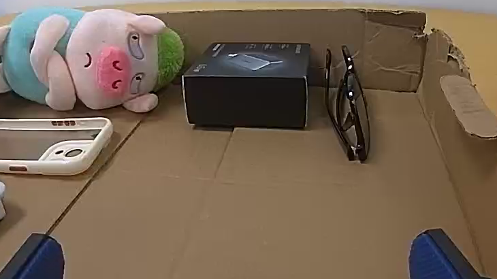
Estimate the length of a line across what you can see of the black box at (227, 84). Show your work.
Actual size ~ 10.1 cm
Edge pixels: (182, 83), (307, 86)
Size in the image = sqrt((307 - 182)**2 + (86 - 83)**2) = 125 px
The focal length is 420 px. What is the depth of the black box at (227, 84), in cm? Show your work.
Depth = focal length * actual size / size in the image = 420 * 10.1 / 125 = 33.9 cm
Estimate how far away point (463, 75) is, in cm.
26.4
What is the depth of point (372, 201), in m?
0.255
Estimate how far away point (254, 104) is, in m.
0.340
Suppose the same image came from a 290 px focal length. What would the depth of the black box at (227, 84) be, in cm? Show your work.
Depth = focal length * actual size / size in the image = 290 * 10.1 / 125 = 23.4 cm
